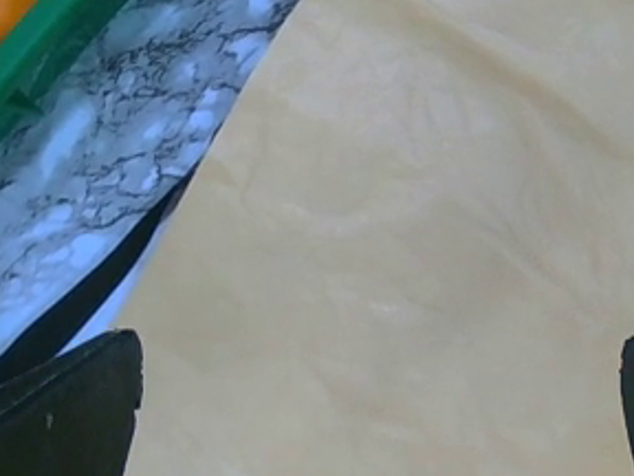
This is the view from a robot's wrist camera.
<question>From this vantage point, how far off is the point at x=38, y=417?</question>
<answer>about 4.5 in</answer>
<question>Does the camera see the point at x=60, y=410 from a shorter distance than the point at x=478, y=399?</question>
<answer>yes</answer>
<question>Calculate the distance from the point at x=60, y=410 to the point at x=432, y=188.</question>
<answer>about 10.0 in</answer>
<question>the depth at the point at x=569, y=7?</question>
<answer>about 13.7 in</answer>
